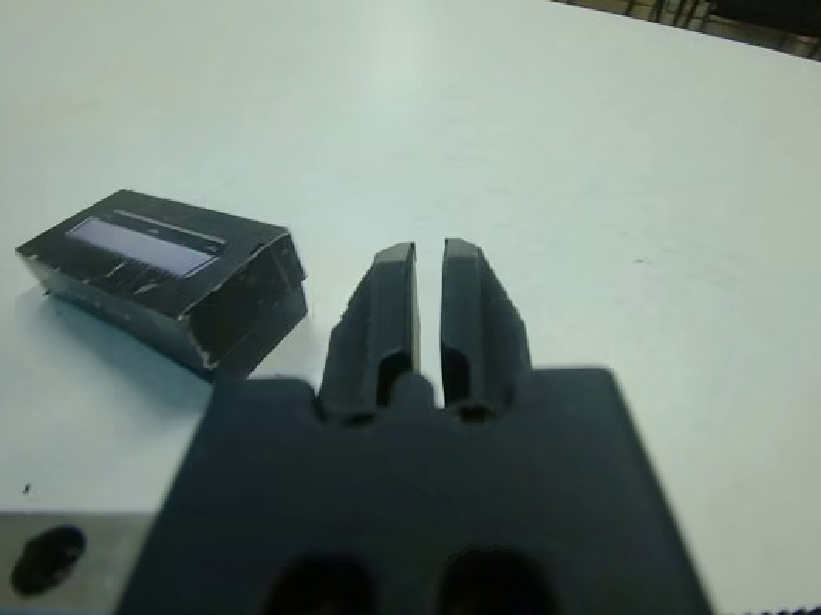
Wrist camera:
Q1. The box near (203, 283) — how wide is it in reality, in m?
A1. 0.06 metres

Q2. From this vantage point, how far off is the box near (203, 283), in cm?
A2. 16 centimetres

